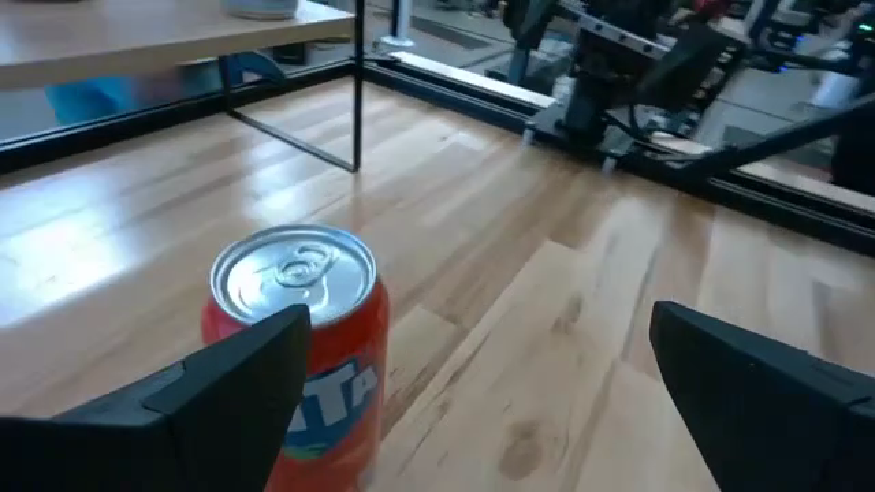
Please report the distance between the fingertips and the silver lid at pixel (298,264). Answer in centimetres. My estimate: 7.6 centimetres.
